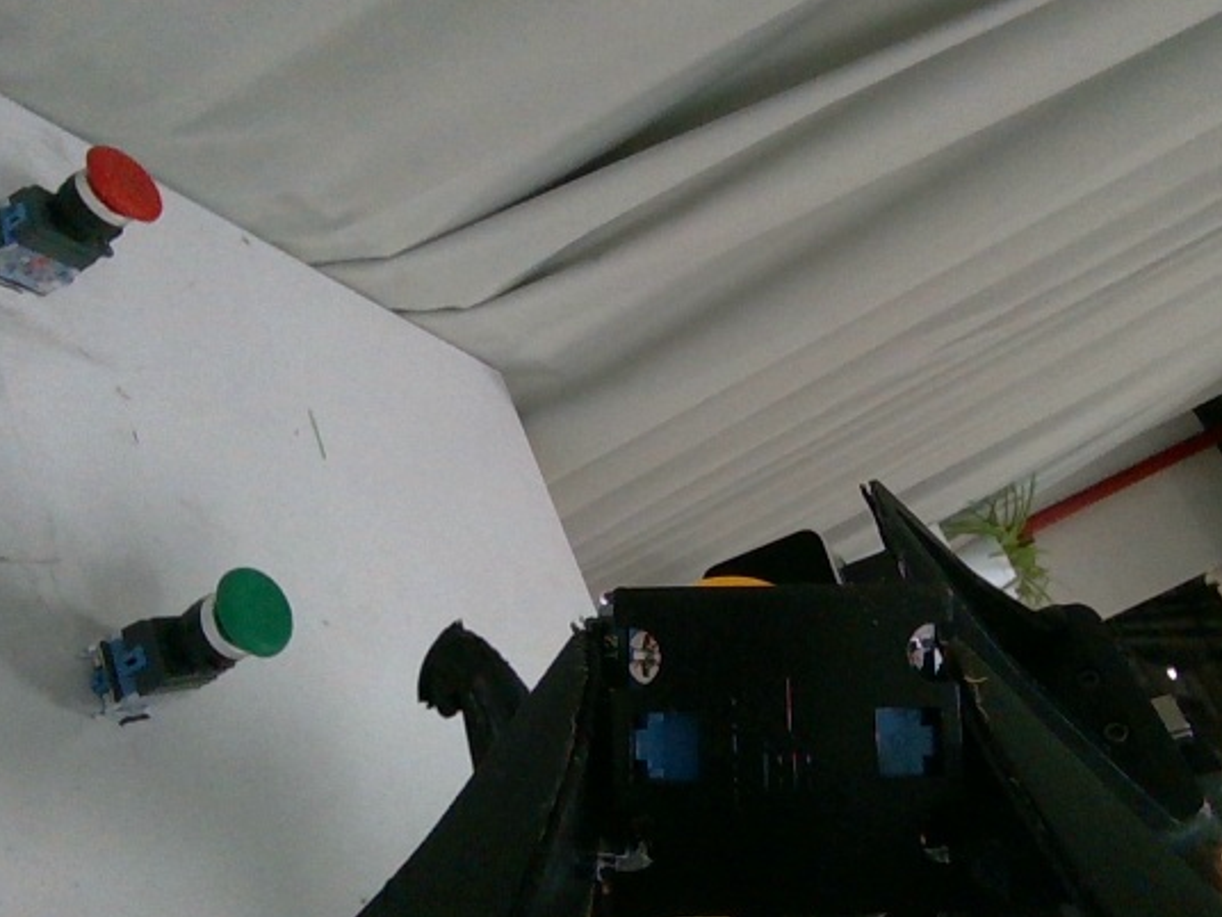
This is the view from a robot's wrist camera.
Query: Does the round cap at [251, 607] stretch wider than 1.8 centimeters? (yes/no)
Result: yes
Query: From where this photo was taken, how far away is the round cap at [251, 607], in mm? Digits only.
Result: 364
